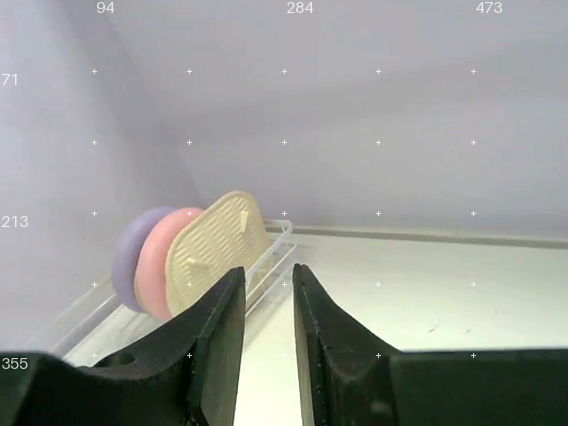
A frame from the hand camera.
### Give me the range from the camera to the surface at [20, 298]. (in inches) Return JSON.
{"estimate_in": 31.6}

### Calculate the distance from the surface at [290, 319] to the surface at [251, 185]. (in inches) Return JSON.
{"estimate_in": 14.7}

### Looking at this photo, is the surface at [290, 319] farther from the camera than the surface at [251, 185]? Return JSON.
{"estimate": false}

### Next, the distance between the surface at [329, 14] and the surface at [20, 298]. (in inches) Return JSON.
{"estimate_in": 28.8}

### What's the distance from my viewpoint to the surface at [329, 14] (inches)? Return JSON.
{"estimate_in": 25.6}

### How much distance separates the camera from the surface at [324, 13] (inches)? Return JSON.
{"estimate_in": 25.7}

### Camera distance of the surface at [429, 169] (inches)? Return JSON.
{"estimate_in": 27.8}

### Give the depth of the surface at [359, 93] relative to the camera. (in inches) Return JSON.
{"estimate_in": 27.5}

